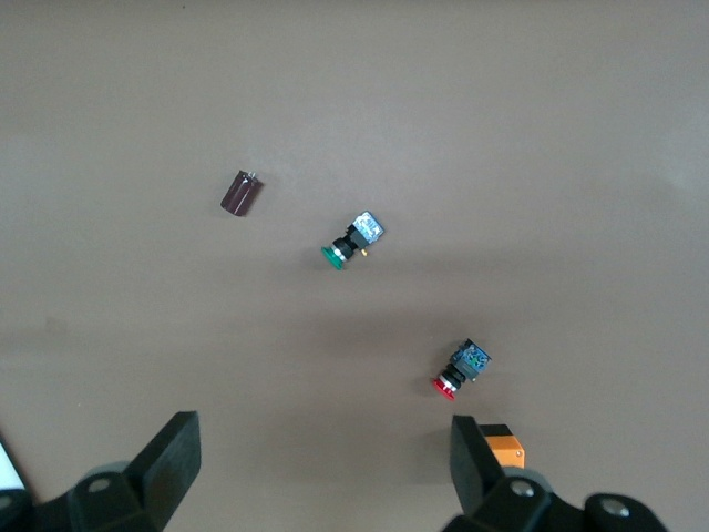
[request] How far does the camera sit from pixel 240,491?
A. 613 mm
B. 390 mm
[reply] A. 613 mm
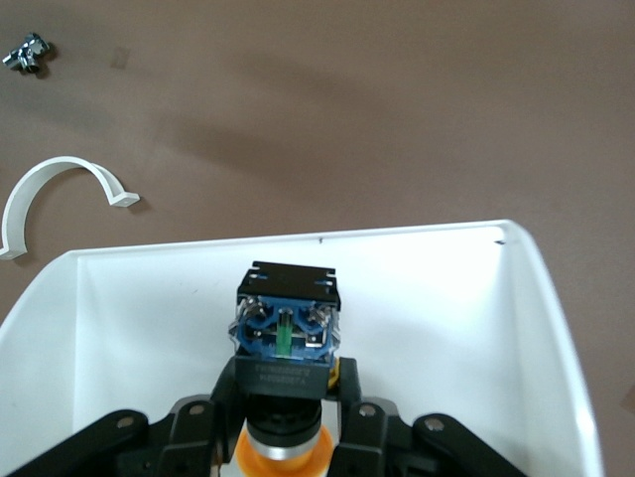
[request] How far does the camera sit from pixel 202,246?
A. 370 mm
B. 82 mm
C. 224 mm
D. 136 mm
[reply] C. 224 mm
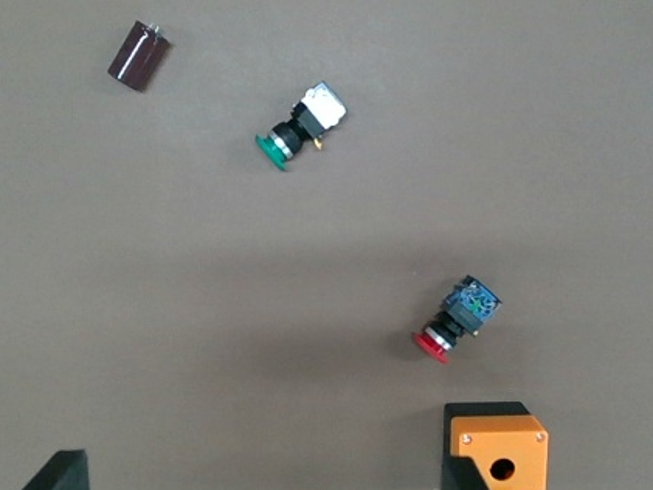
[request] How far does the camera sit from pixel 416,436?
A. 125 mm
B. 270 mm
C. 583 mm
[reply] C. 583 mm
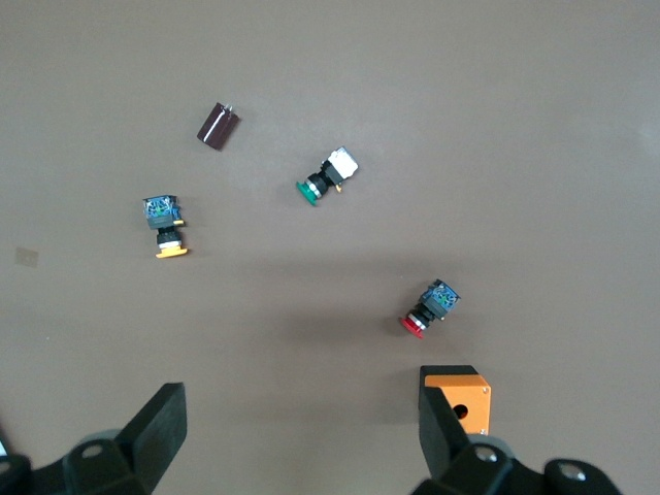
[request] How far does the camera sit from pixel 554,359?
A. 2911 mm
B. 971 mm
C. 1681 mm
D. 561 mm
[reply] D. 561 mm
